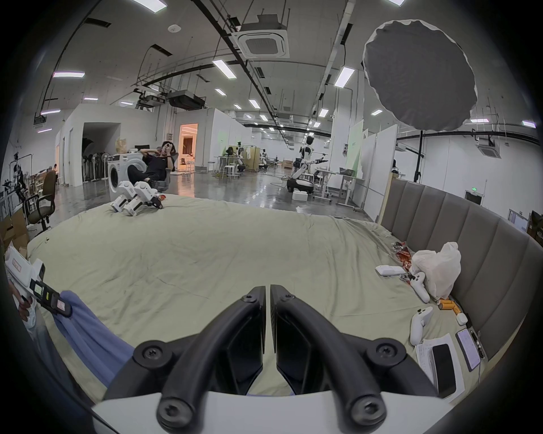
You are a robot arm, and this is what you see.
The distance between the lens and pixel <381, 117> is 15.7 ft.
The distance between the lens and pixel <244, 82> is 16.6 ft.
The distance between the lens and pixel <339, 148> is 16.6 ft.
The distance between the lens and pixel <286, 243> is 2.1 ft.
